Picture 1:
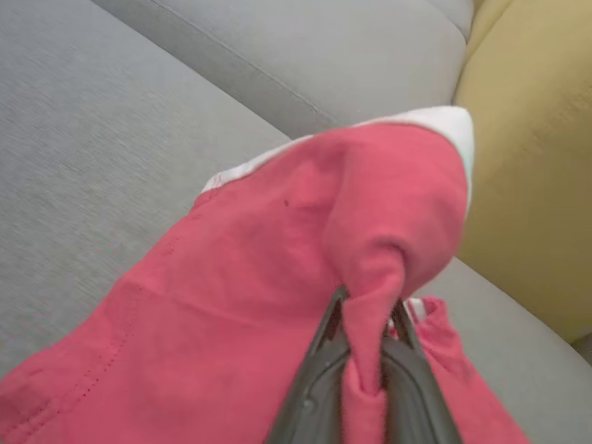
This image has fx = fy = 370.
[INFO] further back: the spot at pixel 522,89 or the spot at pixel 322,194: The spot at pixel 522,89
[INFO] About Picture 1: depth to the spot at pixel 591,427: 288 mm
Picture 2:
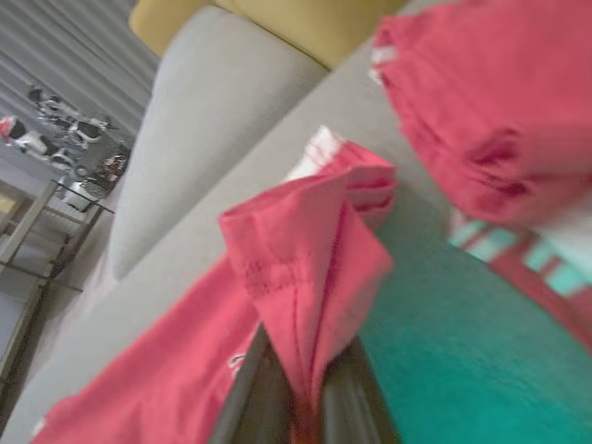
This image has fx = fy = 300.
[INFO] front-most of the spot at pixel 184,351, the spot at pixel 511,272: The spot at pixel 511,272
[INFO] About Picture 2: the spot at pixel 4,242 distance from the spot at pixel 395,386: 3223 mm
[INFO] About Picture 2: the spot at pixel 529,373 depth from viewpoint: 84 mm
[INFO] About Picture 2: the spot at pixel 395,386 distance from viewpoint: 106 mm
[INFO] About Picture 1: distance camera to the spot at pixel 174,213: 245 mm
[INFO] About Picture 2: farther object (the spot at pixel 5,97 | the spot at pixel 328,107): The spot at pixel 5,97
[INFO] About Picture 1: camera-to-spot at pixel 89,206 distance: 226 mm
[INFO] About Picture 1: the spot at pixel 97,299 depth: 192 mm
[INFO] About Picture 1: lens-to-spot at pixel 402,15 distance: 1020 mm
